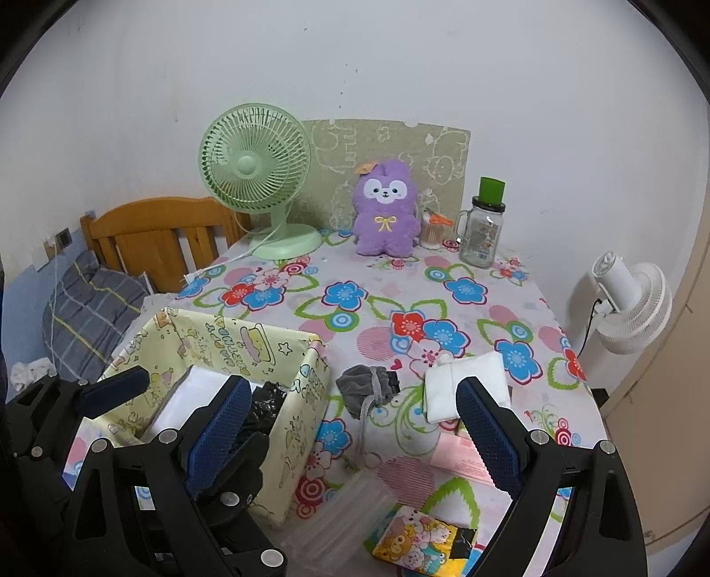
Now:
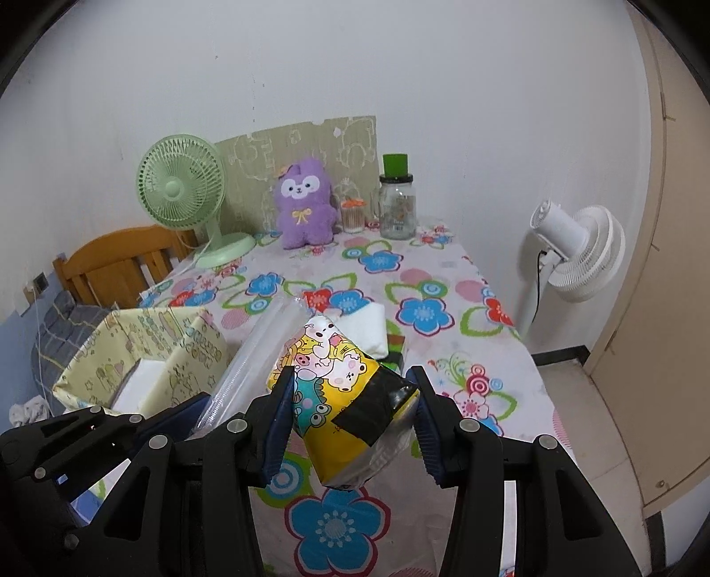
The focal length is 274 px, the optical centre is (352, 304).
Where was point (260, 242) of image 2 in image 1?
[328, 239]
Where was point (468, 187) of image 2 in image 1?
[542, 223]
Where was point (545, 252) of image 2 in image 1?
[600, 301]
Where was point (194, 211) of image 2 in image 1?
[268, 195]
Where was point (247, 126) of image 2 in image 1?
[331, 111]
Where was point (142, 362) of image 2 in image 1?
[195, 370]
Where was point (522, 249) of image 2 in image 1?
[576, 290]
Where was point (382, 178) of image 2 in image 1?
[475, 201]
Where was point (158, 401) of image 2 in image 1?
[276, 469]
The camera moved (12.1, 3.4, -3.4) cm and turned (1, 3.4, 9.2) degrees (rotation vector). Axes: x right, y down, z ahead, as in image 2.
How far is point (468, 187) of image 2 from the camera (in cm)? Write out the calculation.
Match in image 1: (542, 223)
Lens distortion: too large to triangulate
Estimated depth: about 65.0 cm
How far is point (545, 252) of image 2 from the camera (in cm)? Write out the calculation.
Match in image 1: (600, 301)
Lens distortion: too large to triangulate
Estimated depth: about 59.0 cm
